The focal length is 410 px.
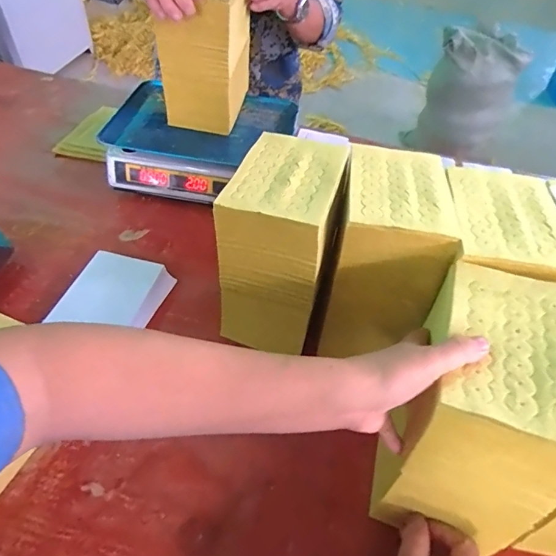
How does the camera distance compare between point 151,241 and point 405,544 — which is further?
point 151,241

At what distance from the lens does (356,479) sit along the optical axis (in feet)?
1.583

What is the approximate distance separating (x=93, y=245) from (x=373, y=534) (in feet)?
1.832

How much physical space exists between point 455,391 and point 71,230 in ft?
2.050

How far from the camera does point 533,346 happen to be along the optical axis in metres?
0.351

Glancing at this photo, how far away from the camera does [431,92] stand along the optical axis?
6.833ft

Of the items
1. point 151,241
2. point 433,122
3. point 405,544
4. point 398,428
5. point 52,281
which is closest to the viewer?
point 405,544

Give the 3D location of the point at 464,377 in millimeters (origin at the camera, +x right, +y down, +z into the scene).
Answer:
(149, 78, 335)

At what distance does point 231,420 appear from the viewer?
308 mm

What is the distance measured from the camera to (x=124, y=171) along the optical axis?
70.6 centimetres

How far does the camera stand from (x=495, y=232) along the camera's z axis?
0.426m

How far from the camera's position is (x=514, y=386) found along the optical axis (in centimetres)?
32.8

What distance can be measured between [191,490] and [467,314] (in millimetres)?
350

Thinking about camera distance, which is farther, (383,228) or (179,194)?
(179,194)

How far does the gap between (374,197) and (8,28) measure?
2534 mm

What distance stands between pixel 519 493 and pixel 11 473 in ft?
1.650

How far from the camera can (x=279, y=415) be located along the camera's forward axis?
0.312 m

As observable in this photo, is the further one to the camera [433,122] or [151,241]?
[433,122]

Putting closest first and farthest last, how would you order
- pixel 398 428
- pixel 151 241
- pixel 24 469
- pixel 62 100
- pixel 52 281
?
pixel 398 428
pixel 24 469
pixel 52 281
pixel 151 241
pixel 62 100

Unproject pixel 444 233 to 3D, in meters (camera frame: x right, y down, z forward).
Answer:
(0.172, -0.047, 0.419)

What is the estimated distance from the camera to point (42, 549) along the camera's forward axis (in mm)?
434

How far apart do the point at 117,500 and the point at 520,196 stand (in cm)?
56.0

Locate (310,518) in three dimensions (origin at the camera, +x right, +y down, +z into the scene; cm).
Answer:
(3.4, 25.3, 46.3)
